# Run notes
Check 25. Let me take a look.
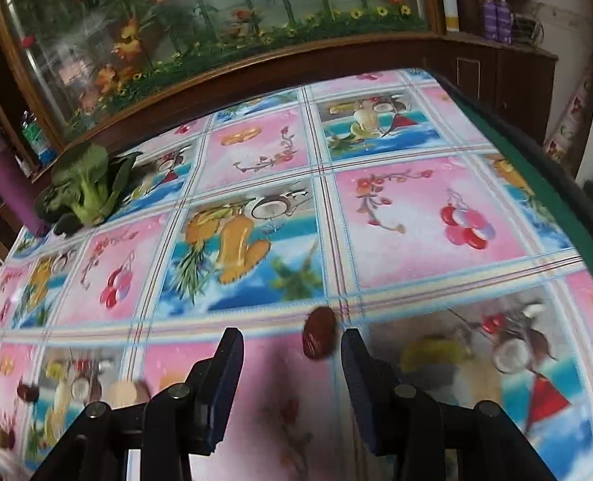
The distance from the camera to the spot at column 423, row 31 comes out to eighty-eight centimetres.
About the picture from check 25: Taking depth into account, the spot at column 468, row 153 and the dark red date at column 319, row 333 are twenty-three centimetres apart.
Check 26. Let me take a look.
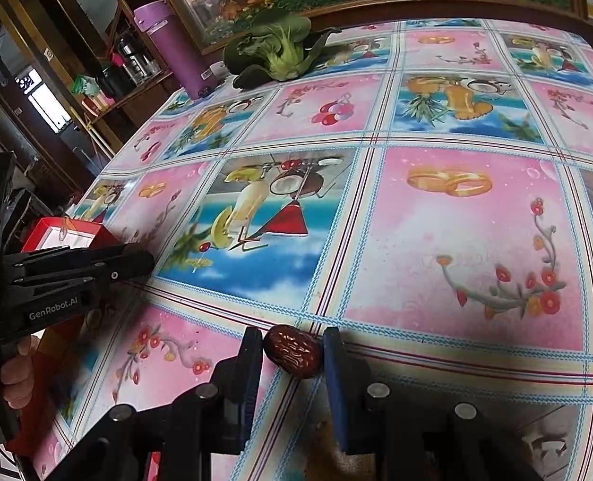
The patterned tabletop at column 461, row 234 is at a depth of thirteen centimetres.
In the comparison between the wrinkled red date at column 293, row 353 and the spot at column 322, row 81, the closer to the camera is the wrinkled red date at column 293, row 353.
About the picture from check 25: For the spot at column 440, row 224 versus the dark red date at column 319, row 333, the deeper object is the spot at column 440, row 224.
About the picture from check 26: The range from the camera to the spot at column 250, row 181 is twenty-three centimetres.
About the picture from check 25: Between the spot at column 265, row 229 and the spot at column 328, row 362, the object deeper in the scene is the spot at column 265, row 229.
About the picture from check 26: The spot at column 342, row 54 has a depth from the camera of thirty-six centimetres.
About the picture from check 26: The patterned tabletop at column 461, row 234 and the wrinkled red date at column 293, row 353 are ten centimetres apart.
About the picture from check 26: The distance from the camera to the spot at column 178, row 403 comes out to seven centimetres.
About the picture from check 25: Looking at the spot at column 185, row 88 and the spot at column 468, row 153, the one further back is the spot at column 185, row 88.
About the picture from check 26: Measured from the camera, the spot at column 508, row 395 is eight centimetres away.
